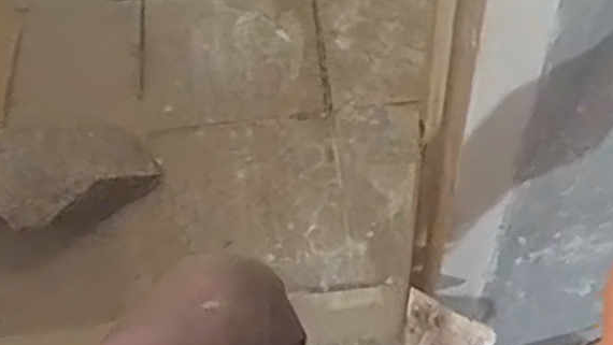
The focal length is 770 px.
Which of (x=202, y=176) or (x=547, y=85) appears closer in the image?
(x=547, y=85)

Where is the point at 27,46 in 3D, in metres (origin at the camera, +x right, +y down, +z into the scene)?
(-0.471, -0.213, 1.317)

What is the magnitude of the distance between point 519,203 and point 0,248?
791 mm

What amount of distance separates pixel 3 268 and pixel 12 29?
1.260ft

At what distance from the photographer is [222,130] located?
1185 mm

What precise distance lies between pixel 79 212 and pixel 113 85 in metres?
0.257

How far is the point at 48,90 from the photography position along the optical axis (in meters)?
1.281

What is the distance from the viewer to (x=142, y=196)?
1105 mm

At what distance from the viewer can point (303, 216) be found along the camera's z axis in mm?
1093

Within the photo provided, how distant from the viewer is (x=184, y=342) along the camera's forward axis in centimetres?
69.2

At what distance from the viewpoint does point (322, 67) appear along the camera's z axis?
4.087 ft

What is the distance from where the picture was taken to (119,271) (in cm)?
106.3

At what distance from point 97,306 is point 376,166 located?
1.415 ft

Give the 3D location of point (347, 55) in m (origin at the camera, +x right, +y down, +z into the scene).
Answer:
(0.068, -0.192, 1.250)

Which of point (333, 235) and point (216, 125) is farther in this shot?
point (216, 125)

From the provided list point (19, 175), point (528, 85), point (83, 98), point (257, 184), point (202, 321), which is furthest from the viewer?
point (83, 98)

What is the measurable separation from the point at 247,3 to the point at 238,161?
0.315m

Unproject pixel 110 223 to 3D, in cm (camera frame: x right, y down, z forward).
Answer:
(-27.5, 7.1, 109.4)

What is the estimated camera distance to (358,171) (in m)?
1.120

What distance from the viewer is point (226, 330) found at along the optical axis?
70.5cm

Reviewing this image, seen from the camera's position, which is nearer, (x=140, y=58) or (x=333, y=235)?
(x=333, y=235)

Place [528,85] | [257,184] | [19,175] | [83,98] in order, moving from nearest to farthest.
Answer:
[528,85]
[19,175]
[257,184]
[83,98]

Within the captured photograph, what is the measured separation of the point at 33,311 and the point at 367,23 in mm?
679
